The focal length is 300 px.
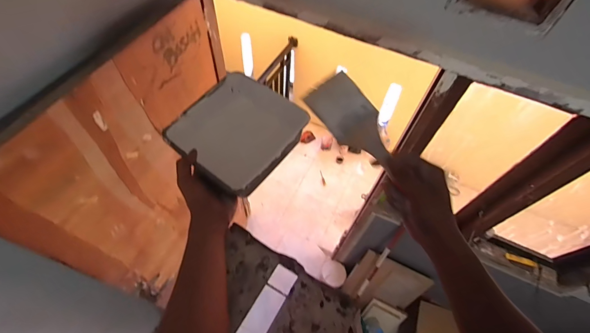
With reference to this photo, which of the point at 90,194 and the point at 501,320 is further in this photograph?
the point at 90,194

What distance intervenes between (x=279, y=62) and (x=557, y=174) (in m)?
2.038

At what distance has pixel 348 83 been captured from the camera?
1.364ft

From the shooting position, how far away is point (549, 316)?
135.1 centimetres

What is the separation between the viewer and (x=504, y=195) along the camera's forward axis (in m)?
1.029

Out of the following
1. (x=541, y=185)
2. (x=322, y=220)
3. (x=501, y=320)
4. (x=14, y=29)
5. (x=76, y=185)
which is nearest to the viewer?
(x=501, y=320)

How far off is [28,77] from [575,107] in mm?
1185

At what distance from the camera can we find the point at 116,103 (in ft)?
2.583

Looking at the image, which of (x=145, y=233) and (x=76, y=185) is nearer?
(x=76, y=185)

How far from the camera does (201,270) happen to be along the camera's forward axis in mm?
447

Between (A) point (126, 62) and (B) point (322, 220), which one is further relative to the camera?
(B) point (322, 220)

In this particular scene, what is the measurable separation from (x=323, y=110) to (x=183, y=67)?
0.743 meters

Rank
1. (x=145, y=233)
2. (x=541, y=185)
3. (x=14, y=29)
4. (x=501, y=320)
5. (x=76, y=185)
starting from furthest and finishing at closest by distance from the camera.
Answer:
(x=145, y=233) → (x=541, y=185) → (x=76, y=185) → (x=14, y=29) → (x=501, y=320)

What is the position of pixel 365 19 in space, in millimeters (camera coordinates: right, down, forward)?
(180, -375, 757)

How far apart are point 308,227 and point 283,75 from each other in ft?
4.390

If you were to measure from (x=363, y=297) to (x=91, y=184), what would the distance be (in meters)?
1.804

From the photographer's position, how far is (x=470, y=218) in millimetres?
1186

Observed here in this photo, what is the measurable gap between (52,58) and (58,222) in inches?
16.33

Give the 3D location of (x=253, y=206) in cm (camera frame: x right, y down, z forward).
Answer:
(-35.4, 34.0, 255.1)

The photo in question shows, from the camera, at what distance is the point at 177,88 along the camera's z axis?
0.988 metres

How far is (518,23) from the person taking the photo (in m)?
0.615

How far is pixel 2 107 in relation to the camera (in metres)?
0.560

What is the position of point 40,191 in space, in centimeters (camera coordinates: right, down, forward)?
(-59.6, 5.8, 69.2)
